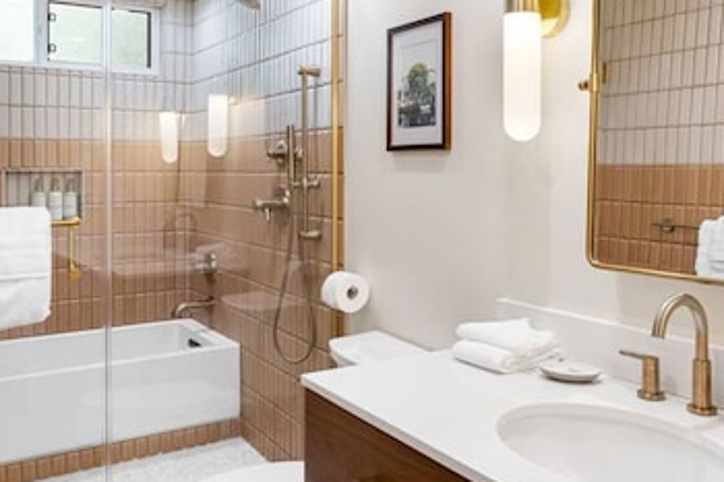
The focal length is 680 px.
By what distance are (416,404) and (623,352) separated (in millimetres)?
452

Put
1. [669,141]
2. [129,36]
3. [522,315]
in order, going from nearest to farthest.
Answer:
[669,141]
[522,315]
[129,36]

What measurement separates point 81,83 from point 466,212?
1.80 m

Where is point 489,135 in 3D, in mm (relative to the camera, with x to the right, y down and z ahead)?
(352, -293, 1853)

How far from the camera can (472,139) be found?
6.27 feet

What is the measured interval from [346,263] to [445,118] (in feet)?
2.52

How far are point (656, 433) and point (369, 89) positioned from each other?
4.80ft

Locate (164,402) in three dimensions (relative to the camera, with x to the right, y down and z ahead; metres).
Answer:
(-0.77, 0.63, 2.82)

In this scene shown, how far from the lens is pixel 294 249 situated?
263 centimetres

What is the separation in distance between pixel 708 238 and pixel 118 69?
2042 mm

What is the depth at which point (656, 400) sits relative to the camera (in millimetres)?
1365

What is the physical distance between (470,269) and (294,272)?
2.96ft

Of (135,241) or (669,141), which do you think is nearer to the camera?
(669,141)

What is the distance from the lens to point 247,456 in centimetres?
292

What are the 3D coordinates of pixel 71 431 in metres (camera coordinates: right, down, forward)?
(-1.17, 0.76, 2.93)

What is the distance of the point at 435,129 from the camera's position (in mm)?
2020

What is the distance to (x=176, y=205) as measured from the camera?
8.33 ft

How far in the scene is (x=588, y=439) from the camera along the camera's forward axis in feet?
4.45

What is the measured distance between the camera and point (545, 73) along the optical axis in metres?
1.67

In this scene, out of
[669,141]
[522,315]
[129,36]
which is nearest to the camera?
[669,141]

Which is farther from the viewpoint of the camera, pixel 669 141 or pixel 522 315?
pixel 522 315

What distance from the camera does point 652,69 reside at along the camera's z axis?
141 cm

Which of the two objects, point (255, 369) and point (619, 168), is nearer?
point (619, 168)
